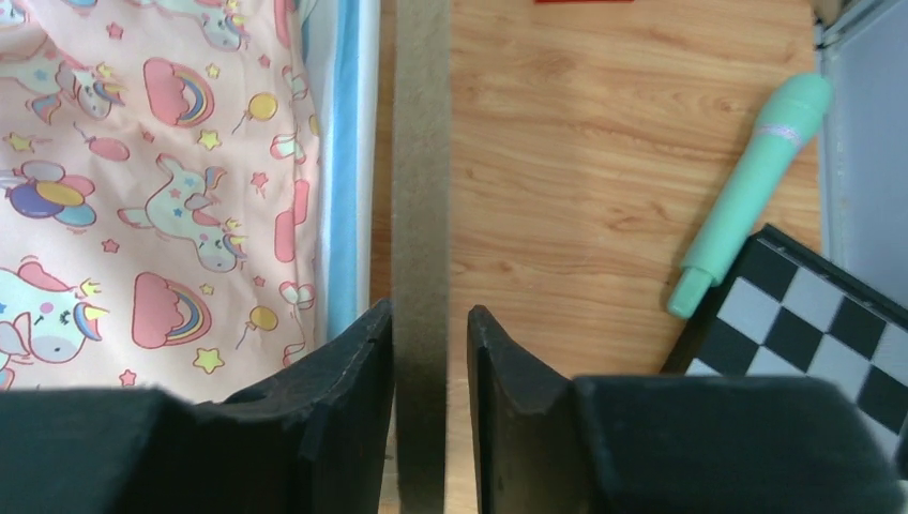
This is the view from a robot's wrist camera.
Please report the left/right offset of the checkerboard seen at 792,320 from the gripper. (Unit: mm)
right by 252 mm
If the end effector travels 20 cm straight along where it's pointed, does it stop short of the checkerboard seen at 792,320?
no
